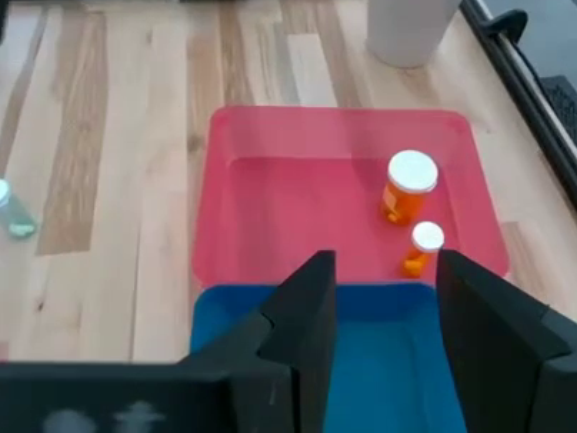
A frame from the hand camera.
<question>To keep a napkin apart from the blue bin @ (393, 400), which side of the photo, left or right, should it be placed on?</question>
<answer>Left</answer>
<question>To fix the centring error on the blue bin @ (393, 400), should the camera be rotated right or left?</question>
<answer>Right</answer>
